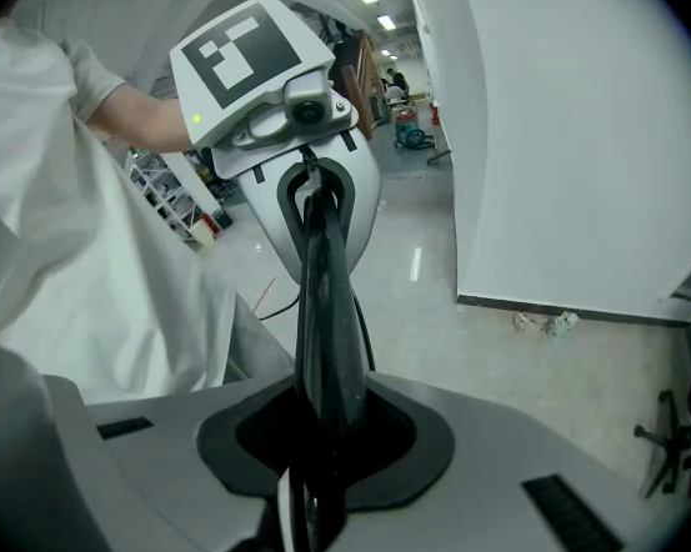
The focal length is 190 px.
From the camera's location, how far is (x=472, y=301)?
96.5 cm

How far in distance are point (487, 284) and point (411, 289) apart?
1.496 ft

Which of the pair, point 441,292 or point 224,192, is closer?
point 441,292

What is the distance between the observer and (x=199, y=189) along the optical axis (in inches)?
98.67

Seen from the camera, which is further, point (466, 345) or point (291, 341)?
point (291, 341)

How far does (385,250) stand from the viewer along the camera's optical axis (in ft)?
4.82

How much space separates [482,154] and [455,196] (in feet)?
3.31

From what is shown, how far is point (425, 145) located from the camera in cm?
199.2

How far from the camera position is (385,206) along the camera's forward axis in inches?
72.84

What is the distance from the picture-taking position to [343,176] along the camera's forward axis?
0.417ft

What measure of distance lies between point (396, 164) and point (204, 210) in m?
3.15

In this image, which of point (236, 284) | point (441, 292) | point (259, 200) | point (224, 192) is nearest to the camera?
point (259, 200)

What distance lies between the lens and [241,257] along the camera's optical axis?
207.3 cm

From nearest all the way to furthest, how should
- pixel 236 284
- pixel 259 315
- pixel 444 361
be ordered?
pixel 444 361, pixel 259 315, pixel 236 284

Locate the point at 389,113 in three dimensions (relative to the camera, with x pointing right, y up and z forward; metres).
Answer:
(1.073, 3.756, 3.552)

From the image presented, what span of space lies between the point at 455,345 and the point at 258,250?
207.5cm

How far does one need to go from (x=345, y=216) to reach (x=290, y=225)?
0.135ft

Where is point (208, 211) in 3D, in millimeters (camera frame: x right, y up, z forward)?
(-2405, 1149, 2755)

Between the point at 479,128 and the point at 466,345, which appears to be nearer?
the point at 479,128

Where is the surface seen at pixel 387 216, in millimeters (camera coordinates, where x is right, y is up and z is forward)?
(404, 558, 1730)

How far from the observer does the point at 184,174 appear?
7.340 ft

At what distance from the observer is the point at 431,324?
1.01 meters

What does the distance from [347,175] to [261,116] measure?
2.89 inches
